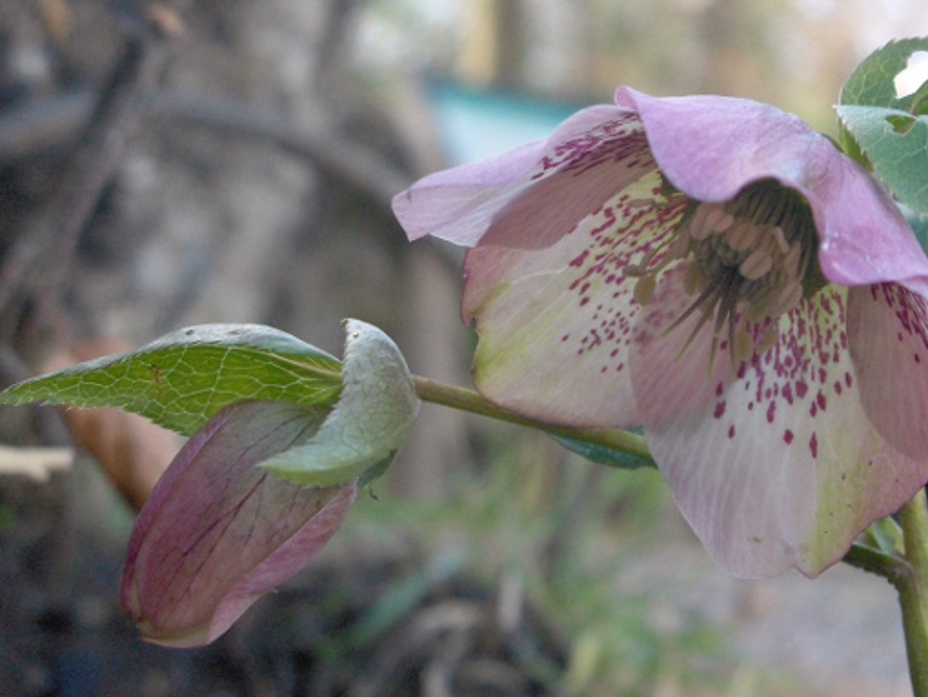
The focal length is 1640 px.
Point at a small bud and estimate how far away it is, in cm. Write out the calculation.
Location: (226, 526)
Edge pixels: (144, 637), (312, 408)
Apparent span = √((312 - 144)² + (637 - 408)²) = 284 px
Real span ≈ 2.6 cm
Distance = focal length · real span / apparent span = 1640 · 2.6 / 284 = 15.0 cm
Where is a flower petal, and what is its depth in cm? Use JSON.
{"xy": [797, 164], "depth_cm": 14.8}
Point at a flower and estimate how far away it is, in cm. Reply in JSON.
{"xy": [716, 317], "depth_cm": 18.2}
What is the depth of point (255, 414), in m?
0.154
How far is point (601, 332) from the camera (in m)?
0.183
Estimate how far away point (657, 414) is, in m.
0.171
